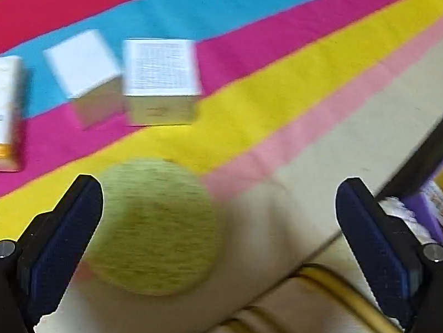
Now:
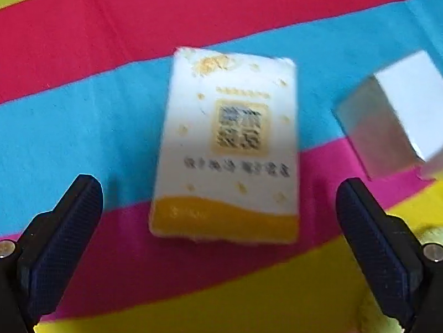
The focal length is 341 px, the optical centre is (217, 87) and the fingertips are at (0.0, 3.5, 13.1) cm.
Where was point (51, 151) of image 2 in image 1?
out of view
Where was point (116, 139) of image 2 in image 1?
out of view
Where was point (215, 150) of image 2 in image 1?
out of view
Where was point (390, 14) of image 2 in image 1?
[124, 10]
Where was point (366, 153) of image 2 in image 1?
[82, 109]
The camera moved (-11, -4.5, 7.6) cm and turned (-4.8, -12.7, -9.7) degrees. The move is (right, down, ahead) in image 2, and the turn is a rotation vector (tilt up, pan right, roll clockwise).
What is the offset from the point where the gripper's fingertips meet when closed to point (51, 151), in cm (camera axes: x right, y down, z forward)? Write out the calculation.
Match in image 1: out of view, so can't triangulate
Depth ≈ 13.9 cm
Right of the camera ≈ -7.5 cm
Down from the camera ≈ 2.9 cm
From the fingertips = (right, down, depth) − fingertips = (-7.5, 2.9, 13.9) − (0.0, 3.5, 13.1) = (-7.5, -0.6, 0.8) cm
Is that point where the fingertips would close? no
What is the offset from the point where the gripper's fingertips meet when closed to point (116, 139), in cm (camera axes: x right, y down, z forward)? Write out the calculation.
Match in image 1: out of view, so can't triangulate
Depth ≈ 14.4 cm
Right of the camera ≈ -4.4 cm
Down from the camera ≈ 2.3 cm
From the fingertips = (right, down, depth) − fingertips = (-4.4, 2.3, 14.4) − (0.0, 3.5, 13.1) = (-4.4, -1.2, 1.3) cm
Is that point where the fingertips would close? no
